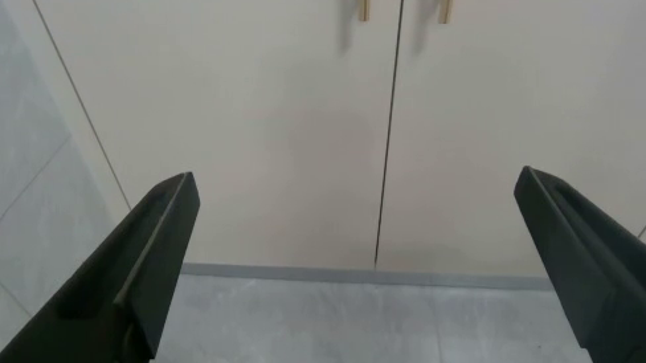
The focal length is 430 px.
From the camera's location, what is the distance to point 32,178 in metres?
0.540

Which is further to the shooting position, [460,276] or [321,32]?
[460,276]

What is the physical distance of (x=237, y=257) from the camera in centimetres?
79.3

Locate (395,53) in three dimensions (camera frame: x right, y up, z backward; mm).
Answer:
(84, 149, -510)

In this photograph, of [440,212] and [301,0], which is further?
[440,212]

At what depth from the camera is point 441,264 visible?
30.50 inches

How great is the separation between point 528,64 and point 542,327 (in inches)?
20.09

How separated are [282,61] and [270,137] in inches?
4.44

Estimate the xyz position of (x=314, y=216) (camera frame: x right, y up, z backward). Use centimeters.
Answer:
(-1.4, -5.7, -70.2)

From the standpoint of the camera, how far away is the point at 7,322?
493 mm

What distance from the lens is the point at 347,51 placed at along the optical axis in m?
0.513

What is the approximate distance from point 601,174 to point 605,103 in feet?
0.381

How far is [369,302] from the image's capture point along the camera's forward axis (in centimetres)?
80.6

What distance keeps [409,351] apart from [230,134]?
18.97 inches

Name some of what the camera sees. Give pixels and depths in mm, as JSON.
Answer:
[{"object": "grey floor tiles", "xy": [343, 345], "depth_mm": 752}]

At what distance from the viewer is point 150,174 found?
0.659m

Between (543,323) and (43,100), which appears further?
(543,323)

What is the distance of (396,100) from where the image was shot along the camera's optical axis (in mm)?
550
